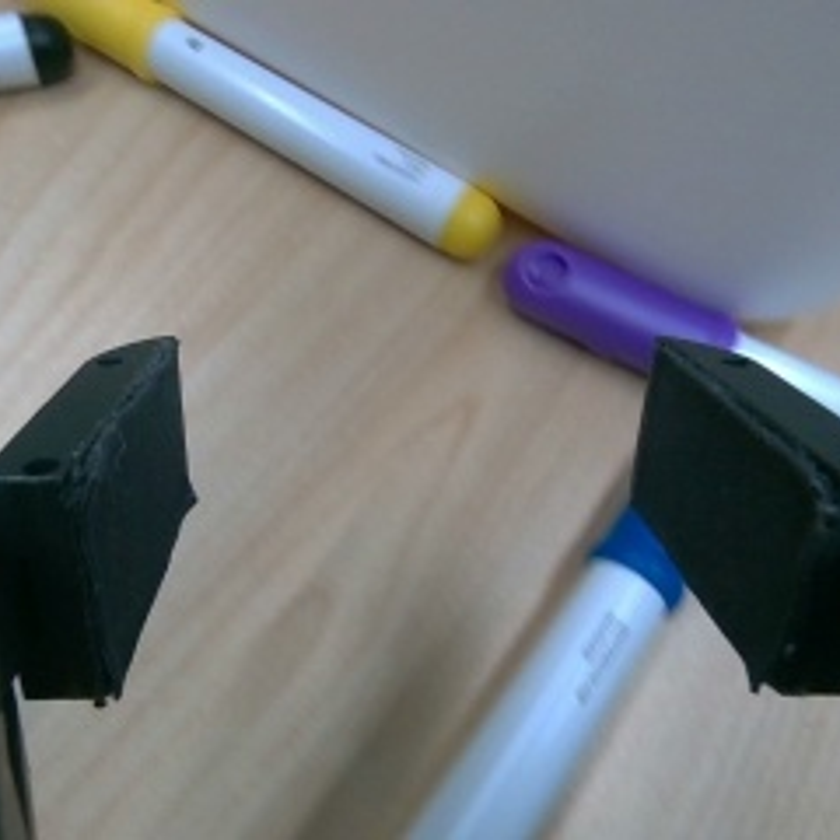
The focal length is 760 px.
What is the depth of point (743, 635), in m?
0.084
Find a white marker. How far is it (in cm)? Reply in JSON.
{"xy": [463, 218], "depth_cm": 16.0}
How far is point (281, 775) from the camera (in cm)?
12.3
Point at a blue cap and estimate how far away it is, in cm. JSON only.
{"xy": [628, 547], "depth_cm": 14.0}
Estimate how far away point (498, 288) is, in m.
0.168
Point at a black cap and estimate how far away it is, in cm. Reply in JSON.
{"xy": [50, 43], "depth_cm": 17.4}
